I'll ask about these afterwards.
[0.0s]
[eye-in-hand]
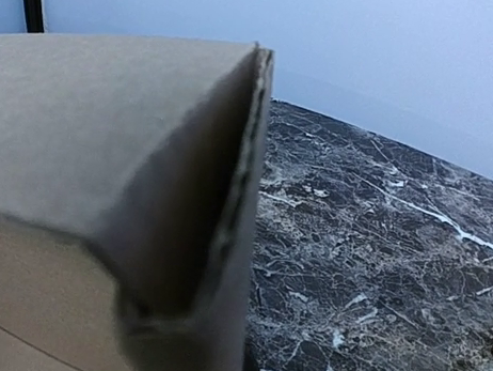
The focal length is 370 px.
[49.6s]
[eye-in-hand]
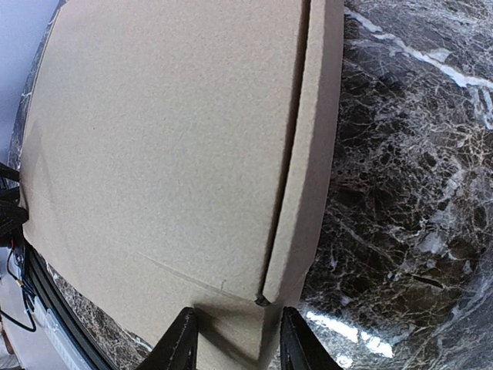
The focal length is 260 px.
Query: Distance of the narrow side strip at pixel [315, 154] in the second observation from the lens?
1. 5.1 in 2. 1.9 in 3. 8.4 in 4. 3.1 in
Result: 4
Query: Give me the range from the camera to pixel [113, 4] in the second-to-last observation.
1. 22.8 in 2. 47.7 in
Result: 1
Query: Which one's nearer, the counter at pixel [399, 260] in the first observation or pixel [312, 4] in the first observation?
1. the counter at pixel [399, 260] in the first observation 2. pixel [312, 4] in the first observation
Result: 1
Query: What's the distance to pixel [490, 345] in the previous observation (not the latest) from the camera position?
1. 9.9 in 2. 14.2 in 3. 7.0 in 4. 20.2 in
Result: 1
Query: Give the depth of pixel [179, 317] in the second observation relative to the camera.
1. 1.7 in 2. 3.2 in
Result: 2
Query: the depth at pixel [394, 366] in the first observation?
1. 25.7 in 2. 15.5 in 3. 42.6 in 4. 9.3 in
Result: 4
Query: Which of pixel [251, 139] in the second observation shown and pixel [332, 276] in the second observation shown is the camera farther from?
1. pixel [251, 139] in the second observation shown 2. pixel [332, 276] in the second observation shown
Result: 2
